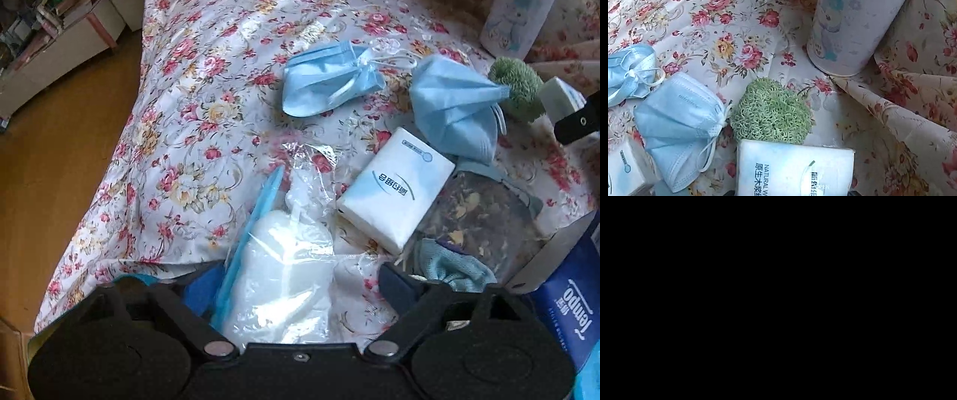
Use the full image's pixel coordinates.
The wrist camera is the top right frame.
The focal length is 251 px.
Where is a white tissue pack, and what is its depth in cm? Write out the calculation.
Position in the image: (794, 178)
Edge pixels: (736, 183), (848, 191)
Size in the image = sqrt((848 - 736)^2 + (191 - 183)^2) = 112 px
Physical size ≈ 6.1 cm
Depth = focal length * physical size / size in the image = 251 * 6.1 / 112 = 13.7 cm
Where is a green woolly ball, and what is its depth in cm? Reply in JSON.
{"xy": [771, 112], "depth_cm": 17.6}
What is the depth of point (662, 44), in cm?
25.9
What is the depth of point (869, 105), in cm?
17.3
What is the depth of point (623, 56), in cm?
21.2
